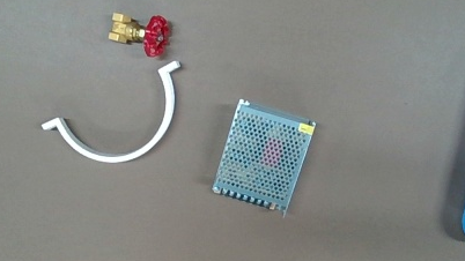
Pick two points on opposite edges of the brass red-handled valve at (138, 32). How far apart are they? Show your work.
Actual size ~ 7.2 cm
Edges: (112, 28), (168, 38)
Size in pixels = sqrt((168 - 112)**2 + (38 - 28)**2) = 57 px
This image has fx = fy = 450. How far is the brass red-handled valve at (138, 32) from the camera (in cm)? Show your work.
Distance = focal length * actual size / size in pixels = 450 * 7.2 / 57 = 56.8 cm
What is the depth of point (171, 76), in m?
0.594
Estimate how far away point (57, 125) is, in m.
0.589
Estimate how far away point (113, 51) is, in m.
0.592
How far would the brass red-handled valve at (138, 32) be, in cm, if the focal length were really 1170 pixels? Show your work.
Distance = focal length * actual size / size in pixels = 1170 * 7.2 / 57 = 147.8 cm
